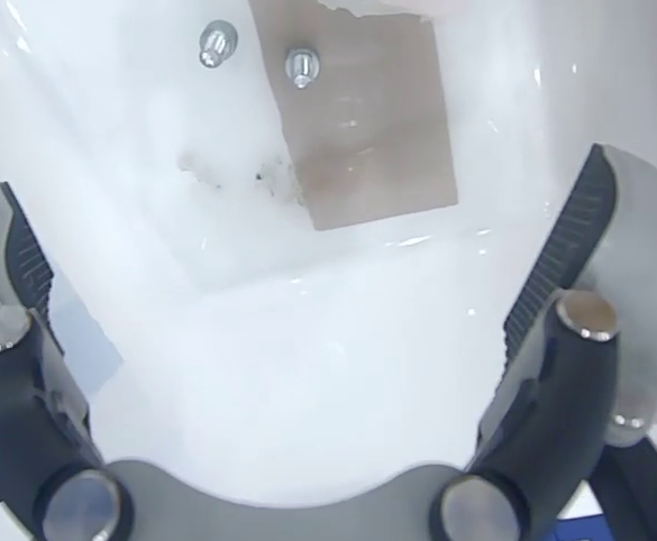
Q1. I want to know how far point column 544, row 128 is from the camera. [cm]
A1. It's roughly 20.8 cm from the lens.

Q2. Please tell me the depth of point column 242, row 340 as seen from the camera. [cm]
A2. It's 28.9 cm away.

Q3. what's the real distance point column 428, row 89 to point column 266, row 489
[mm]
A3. About 308 mm apart.

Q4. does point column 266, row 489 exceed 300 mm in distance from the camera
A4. Yes

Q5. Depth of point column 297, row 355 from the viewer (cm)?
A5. Around 29.9 cm.

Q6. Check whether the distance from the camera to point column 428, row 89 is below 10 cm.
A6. No

